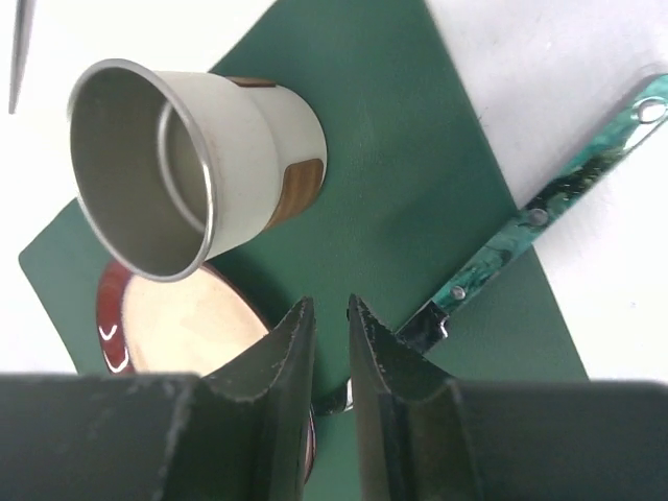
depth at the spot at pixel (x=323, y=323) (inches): 9.1
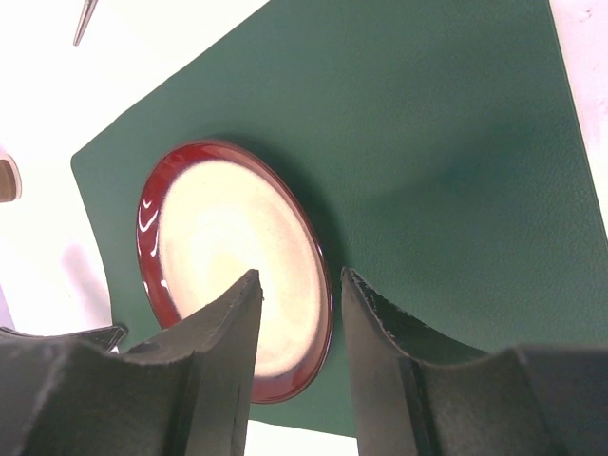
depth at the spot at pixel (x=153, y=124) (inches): 12.6
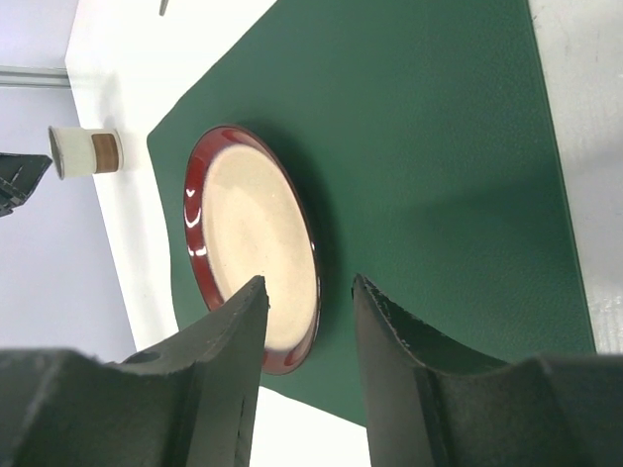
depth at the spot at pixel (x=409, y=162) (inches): 7.8
